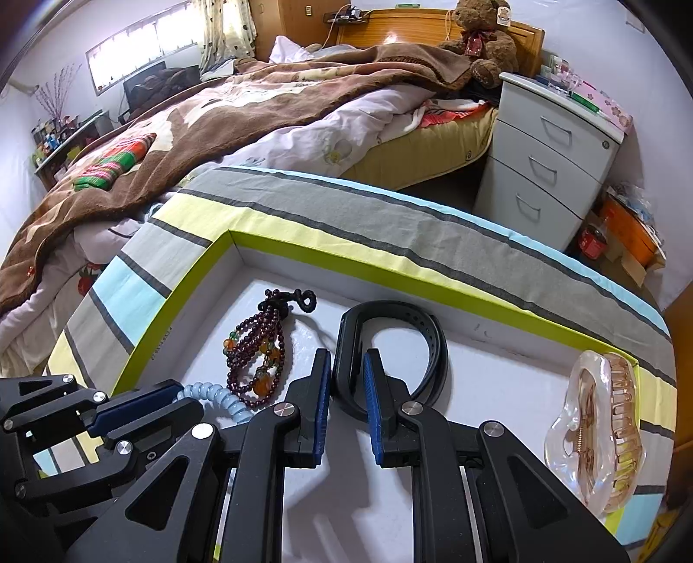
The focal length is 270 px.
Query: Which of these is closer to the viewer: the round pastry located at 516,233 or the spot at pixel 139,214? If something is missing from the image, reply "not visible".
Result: not visible
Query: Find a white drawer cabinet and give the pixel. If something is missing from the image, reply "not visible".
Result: 550,165
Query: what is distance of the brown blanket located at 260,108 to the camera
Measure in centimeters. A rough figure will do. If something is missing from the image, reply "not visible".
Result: 56
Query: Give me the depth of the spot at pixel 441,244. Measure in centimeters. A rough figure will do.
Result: 18
